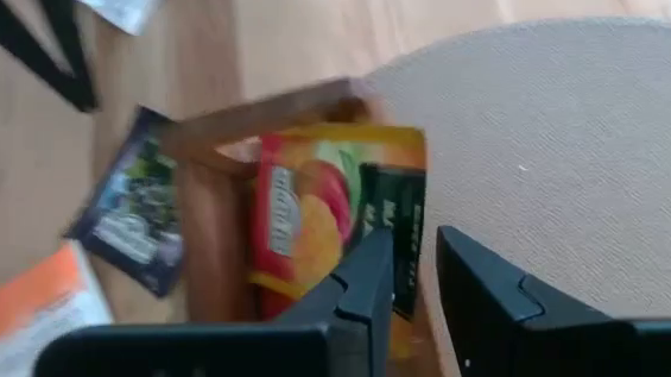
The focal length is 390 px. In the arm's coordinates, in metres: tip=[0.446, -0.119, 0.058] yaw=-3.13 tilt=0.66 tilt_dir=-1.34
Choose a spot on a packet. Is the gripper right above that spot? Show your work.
Packet: pixel (341, 183)
Going straight down, the gripper lands at: (422, 240)
Gap right in the image ≈ -0.024 m
Gap up in the image ≈ 0.017 m
Image right, in the arm's axes = (cos(yaw), sin(yaw)) = (cos(-3.13), sin(-3.13)) = (-1.000, -0.012)
Image up, in the arm's axes = (-sin(yaw), cos(yaw)) = (0.012, -1.000)
Move = gap right × image right + gap up × image up = -0.024 × (-1.000, -0.012) + 0.017 × (0.012, -1.000) = (0.024, -0.017) m
Target = tip + move = (0.446, -0.119) + (0.024, -0.017) = (0.470, -0.136) m
Distance to move = √(0.024² + (-0.017)²) = 0.029 m
Lined up (within 0.02 m)? 0.029 ≥ 0.02, so no
